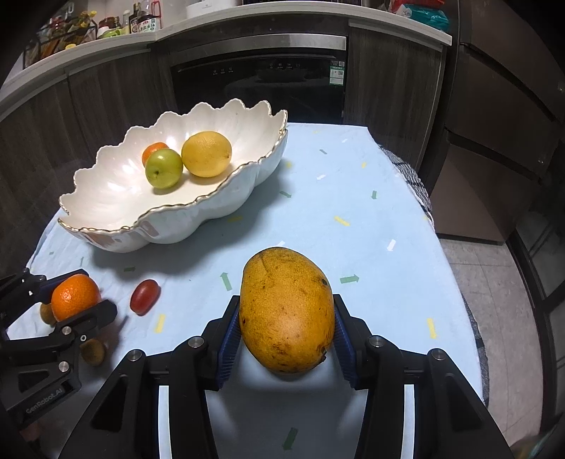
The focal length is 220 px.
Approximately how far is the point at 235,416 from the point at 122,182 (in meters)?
0.314

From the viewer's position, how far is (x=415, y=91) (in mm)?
488

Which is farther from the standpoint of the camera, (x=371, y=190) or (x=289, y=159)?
(x=289, y=159)

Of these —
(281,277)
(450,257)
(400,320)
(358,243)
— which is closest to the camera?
(281,277)

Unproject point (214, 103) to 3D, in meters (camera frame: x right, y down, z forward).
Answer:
(-0.246, -0.483, 0.616)

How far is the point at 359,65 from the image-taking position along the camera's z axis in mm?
469

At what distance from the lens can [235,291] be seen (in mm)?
151

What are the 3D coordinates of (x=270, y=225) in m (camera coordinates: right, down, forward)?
(-0.014, -0.016, 0.194)

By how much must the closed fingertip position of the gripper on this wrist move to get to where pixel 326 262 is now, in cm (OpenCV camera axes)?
(3.0, -2.1, 3.5)

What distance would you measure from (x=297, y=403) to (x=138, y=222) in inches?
5.55

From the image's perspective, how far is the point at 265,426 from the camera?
8.9 cm

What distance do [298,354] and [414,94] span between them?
0.793 m

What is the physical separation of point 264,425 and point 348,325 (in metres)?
0.077

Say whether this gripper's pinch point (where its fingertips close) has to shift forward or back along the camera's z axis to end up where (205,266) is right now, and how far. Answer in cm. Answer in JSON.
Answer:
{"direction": "forward", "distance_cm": 3.7}

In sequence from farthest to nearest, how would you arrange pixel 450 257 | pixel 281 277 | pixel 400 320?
pixel 450 257 → pixel 400 320 → pixel 281 277

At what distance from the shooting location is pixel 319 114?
62.4cm

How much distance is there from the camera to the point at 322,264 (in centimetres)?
16.3

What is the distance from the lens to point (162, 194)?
0.223 m

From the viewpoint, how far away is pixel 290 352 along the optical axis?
0.266 ft

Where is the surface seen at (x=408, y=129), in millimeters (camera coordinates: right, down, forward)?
(429, -398, 598)

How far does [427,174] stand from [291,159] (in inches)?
26.19

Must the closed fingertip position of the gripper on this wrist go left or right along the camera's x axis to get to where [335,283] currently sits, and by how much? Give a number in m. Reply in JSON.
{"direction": "right", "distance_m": 0.034}

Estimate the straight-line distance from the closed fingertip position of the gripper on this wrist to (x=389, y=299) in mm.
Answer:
73

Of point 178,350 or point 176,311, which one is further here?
point 176,311

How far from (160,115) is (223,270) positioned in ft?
2.478

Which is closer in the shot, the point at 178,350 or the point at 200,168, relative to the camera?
the point at 178,350

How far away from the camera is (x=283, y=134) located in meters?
0.165
